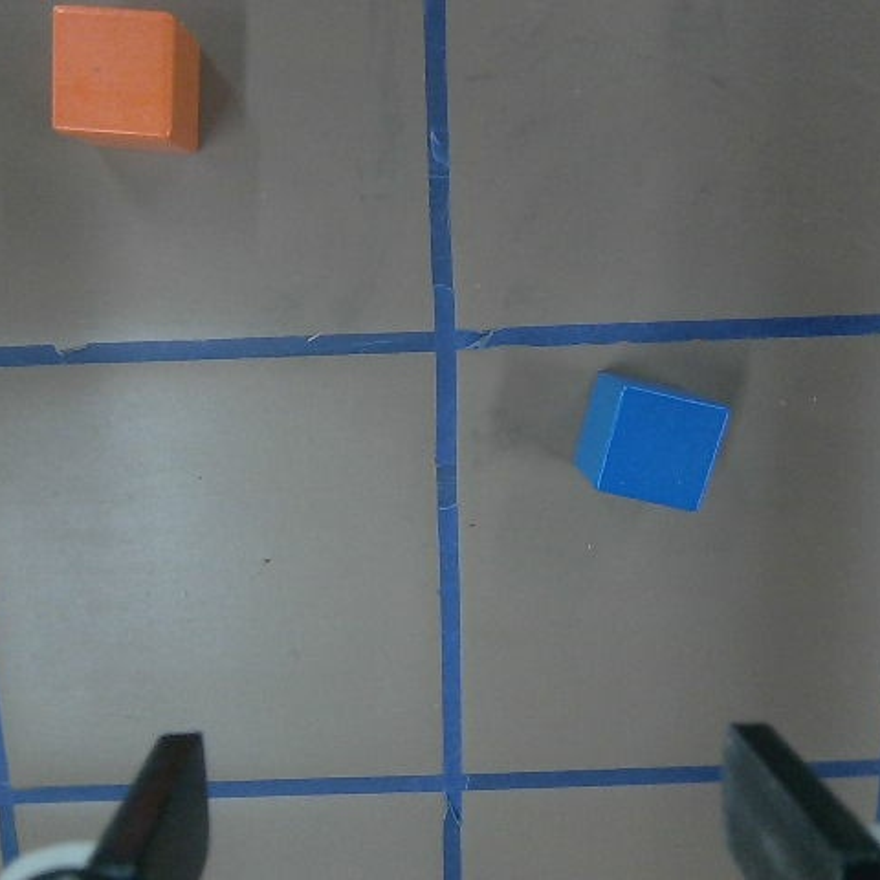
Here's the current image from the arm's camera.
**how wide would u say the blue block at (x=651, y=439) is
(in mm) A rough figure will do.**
About 63 mm, judging by the image.

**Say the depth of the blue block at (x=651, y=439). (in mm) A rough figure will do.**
374 mm or so.

